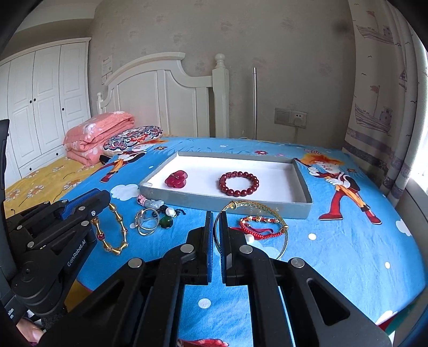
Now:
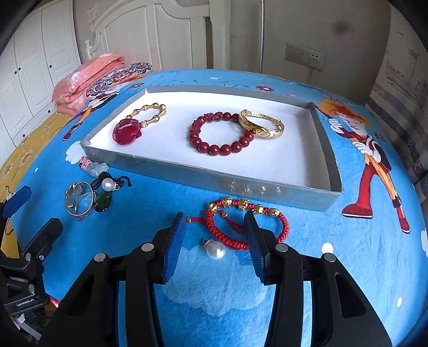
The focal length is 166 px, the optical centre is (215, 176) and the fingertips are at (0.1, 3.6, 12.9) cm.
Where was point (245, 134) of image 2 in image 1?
[254, 183]
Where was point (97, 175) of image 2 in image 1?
[157, 207]
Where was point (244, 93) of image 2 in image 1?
[247, 157]
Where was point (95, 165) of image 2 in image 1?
[153, 201]
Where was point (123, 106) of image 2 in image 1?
[164, 163]
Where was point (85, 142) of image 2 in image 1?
[142, 185]
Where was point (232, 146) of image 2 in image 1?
[247, 190]
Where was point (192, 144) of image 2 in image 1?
[223, 191]
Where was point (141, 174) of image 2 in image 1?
[191, 208]
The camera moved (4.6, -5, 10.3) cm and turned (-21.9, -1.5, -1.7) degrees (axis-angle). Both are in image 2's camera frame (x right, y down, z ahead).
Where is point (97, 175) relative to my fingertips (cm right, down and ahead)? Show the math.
In image 1: (157, 207)
Lens distortion: too large to triangulate
Depth by eye ~ 15.4 cm
Right of the camera ~ -13.5 cm
Down from the camera ~ -0.1 cm
From the fingertips = (right, down, depth) - fingertips = (-13.5, -0.1, 15.4) - (0.1, 3.6, 12.9) = (-13.6, -3.7, 2.5) cm
Would the fingertips close on that exact spot? no
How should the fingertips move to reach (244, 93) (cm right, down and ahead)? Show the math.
In image 1: (247, 157)
Lens distortion: too large to triangulate
Depth by eye ~ 22.6 cm
Right of the camera ~ 4.4 cm
Down from the camera ~ -12.7 cm
From the fingertips = (right, down, depth) - fingertips = (4.4, -12.7, 22.6) - (0.1, 3.6, 12.9) = (4.3, -16.3, 9.7) cm
Would the fingertips close on that exact spot? no
